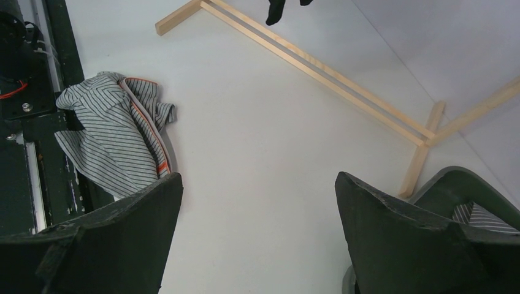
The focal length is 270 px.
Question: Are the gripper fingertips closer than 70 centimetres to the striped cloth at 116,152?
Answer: yes

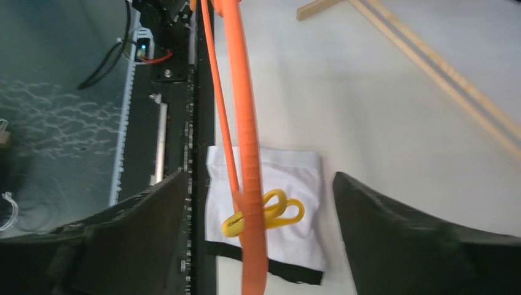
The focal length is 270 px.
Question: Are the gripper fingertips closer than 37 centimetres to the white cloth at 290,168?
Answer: yes

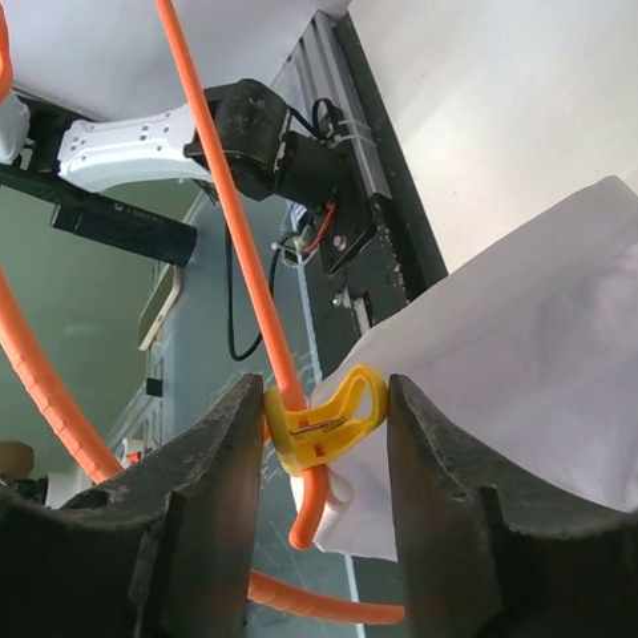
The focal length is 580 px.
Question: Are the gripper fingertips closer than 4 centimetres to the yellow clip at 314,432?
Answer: yes

